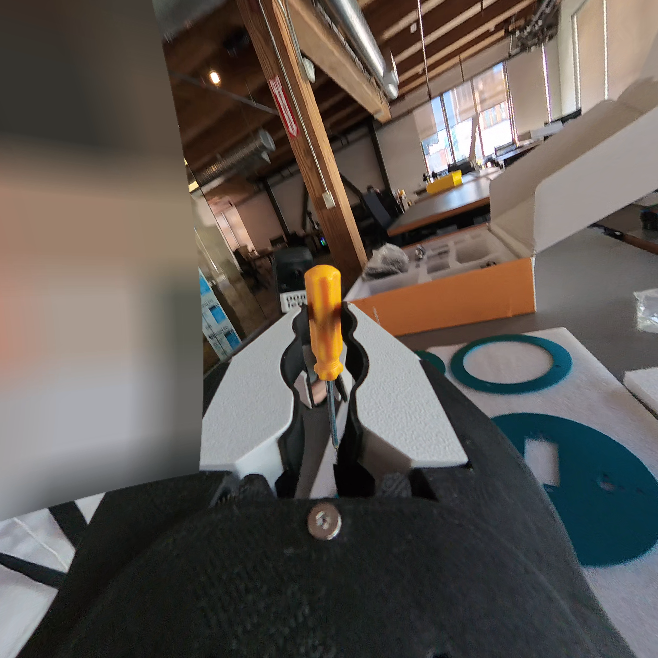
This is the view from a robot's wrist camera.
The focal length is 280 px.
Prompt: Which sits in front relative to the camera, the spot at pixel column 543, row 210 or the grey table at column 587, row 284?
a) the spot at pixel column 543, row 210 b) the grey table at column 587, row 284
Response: a

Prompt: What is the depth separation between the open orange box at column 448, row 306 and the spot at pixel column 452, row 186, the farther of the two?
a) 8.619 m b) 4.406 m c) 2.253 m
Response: c

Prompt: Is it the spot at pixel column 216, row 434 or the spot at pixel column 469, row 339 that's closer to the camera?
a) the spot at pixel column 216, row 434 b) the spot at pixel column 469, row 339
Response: a

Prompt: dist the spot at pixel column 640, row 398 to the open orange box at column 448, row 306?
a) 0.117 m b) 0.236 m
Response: b

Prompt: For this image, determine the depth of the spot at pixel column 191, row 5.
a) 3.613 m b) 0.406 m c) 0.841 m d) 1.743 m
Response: d

